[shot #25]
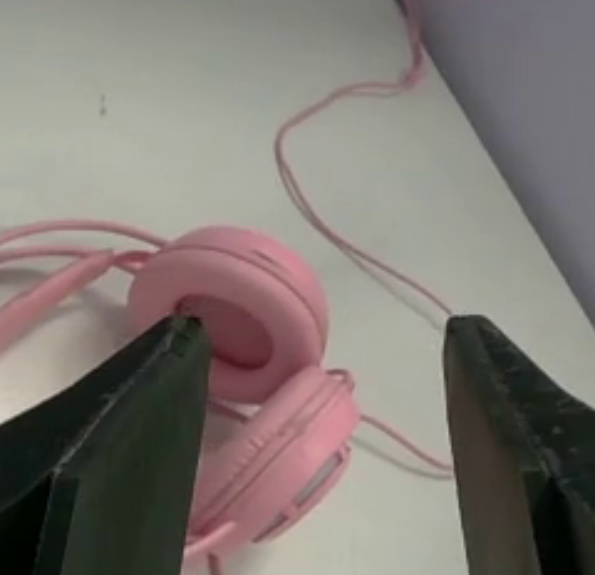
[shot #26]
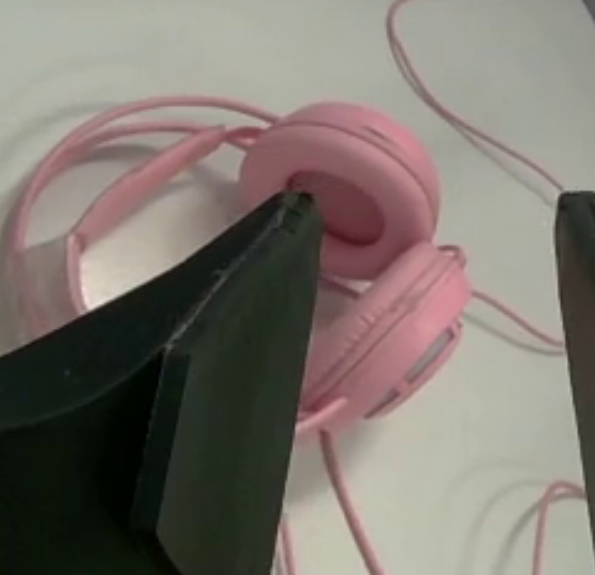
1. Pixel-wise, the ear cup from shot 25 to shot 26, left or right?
right
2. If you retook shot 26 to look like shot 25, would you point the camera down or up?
up
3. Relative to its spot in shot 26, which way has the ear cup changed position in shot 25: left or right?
left
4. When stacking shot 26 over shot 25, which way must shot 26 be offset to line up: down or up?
down
